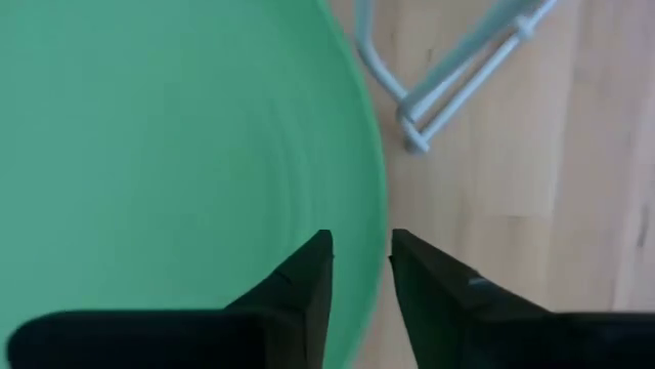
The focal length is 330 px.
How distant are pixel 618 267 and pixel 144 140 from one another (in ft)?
0.826

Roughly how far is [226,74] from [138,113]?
0.043 metres

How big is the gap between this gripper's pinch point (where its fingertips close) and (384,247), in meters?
0.057

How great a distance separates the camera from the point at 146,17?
0.464 feet

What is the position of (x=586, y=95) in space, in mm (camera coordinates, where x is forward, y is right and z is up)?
(165, 130, 45)

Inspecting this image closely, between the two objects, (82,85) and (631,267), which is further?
(631,267)

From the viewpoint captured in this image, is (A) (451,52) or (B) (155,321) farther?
(A) (451,52)

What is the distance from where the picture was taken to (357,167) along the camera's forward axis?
157 mm

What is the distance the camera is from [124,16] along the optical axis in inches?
5.53

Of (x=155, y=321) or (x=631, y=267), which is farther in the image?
(x=631, y=267)

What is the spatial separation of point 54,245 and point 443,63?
201 mm

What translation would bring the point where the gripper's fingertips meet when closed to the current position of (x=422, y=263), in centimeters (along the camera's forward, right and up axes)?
(-3.1, 1.1, 0.0)

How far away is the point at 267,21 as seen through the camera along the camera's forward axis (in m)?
0.146

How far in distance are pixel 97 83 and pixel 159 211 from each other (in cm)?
6.2

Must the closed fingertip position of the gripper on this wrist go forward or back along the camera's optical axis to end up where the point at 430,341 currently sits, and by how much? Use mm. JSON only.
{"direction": "back", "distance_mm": 35}

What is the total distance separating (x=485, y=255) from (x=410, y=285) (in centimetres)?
10.3

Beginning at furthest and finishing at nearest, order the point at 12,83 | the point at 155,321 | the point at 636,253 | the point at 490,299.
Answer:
the point at 636,253 > the point at 12,83 > the point at 490,299 > the point at 155,321

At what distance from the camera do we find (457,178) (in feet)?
0.535

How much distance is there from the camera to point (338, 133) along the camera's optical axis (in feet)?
0.507

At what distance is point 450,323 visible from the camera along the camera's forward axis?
2.54 inches

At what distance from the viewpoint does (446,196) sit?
0.536 ft

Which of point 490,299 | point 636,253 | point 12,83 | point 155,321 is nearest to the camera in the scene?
point 155,321

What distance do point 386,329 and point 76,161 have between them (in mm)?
168

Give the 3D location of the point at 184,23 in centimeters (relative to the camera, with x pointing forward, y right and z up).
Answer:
(14.3, -6.4, 7.1)

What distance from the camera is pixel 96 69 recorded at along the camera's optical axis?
14.3 centimetres

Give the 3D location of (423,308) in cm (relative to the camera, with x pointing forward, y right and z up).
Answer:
(7.7, 2.2, -2.9)

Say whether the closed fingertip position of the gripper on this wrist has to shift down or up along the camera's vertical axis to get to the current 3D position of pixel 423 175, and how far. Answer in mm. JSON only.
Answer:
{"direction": "up", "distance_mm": 23}
